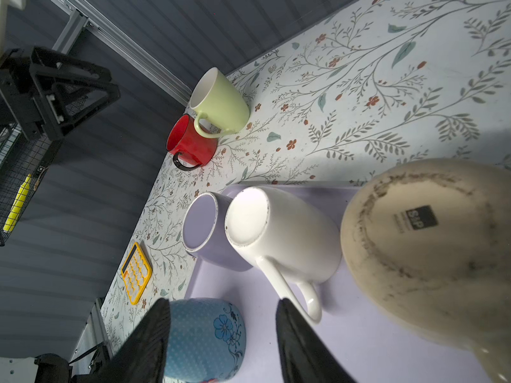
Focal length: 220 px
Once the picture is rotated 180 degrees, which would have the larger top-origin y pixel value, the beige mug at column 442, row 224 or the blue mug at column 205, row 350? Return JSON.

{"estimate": "the beige mug"}

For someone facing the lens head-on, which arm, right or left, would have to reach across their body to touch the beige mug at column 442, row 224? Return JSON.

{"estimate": "right"}

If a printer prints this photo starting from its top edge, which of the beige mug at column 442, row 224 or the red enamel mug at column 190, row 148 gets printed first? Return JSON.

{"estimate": "the red enamel mug"}

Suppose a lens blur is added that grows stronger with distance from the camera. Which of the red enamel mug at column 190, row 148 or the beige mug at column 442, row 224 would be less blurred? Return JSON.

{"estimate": "the beige mug"}

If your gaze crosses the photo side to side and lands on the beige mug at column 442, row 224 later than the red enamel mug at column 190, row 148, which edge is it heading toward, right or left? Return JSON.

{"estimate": "right"}

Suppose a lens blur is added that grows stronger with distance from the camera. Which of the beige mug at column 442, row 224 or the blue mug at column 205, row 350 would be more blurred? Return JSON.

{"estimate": "the blue mug"}

